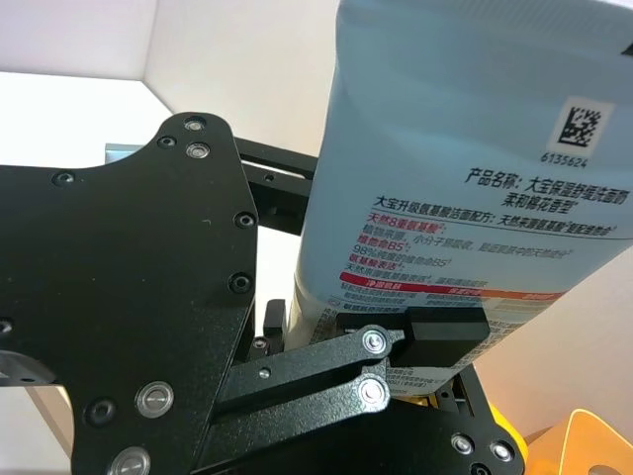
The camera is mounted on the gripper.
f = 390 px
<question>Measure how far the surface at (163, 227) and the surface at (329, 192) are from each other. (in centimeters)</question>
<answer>Roughly 3.6 centimeters in a straight line.</answer>
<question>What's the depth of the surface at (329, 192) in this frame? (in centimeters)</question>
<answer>6.8 centimeters.</answer>
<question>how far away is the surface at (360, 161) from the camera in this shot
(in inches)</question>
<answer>2.4 inches, roughly.</answer>
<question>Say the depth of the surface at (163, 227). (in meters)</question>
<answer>I'd estimate 0.080 meters.</answer>
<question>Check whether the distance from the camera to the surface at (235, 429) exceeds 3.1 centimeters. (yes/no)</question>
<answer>yes</answer>
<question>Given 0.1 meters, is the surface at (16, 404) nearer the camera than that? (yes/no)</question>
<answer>no</answer>
